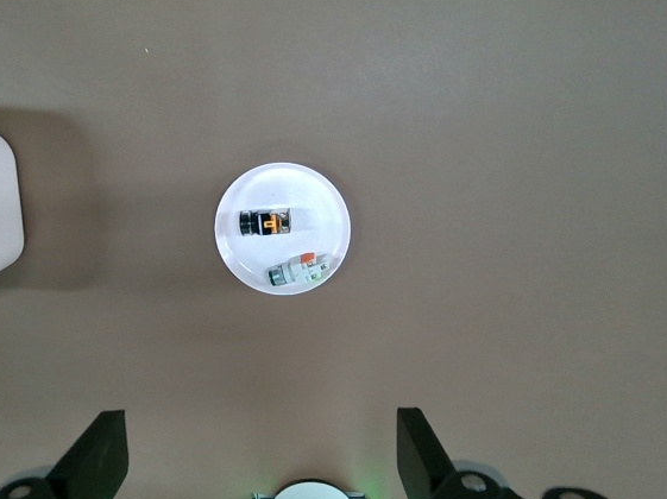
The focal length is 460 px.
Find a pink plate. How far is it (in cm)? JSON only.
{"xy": [283, 188], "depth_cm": 62.5}
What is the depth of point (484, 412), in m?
0.710
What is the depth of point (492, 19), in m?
0.563
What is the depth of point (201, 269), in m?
0.669
